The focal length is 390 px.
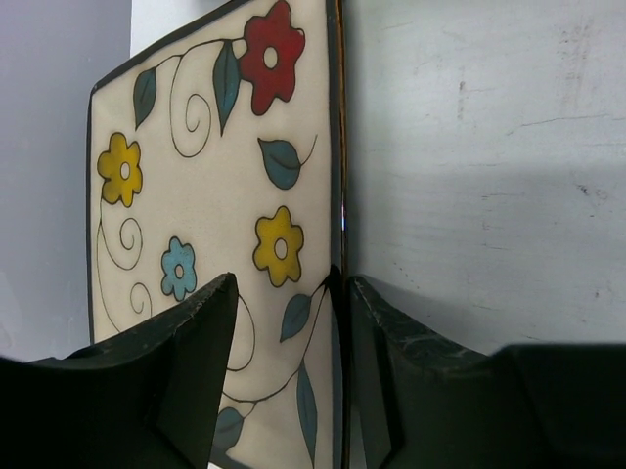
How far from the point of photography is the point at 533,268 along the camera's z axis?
0.112 metres

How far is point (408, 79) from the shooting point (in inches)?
5.32

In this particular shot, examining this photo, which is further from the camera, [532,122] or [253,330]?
[253,330]

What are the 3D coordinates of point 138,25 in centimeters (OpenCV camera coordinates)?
(-11.2, -14.2, 25.4)

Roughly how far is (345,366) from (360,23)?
13.0 centimetres

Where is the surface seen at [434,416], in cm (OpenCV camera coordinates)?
(1.9, 2.6, 5.5)

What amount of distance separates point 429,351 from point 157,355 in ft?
0.168

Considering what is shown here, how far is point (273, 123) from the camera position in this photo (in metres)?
0.151

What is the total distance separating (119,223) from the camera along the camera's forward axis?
22.6 cm

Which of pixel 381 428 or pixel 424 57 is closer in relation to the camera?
pixel 381 428

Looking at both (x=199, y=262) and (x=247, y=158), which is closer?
(x=247, y=158)

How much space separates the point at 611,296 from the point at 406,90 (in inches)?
3.50

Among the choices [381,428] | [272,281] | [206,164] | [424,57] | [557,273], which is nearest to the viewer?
[381,428]

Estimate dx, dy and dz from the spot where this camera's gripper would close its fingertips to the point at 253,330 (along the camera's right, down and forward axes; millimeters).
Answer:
(-16, 22, 12)

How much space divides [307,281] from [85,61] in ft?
0.846

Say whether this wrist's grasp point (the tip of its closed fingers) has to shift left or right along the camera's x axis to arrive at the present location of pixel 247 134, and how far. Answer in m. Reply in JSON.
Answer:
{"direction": "left", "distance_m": 0.019}

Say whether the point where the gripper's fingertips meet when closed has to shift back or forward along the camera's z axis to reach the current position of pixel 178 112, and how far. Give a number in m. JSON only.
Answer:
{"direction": "forward", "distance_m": 0.038}

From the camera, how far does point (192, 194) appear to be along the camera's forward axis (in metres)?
0.184

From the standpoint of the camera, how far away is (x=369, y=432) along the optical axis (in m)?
0.096

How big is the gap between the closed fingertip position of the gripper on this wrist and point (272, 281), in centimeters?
1.0

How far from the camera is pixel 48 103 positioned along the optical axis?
265mm

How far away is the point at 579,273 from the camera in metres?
0.105

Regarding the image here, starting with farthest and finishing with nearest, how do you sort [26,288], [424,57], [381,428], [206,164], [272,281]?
[26,288] → [206,164] → [272,281] → [424,57] → [381,428]

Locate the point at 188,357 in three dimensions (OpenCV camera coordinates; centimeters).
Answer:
(-2.7, 2.7, 8.8)

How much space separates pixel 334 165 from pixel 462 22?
0.061 metres

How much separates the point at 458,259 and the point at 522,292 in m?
0.021

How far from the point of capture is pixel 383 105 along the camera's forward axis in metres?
0.142
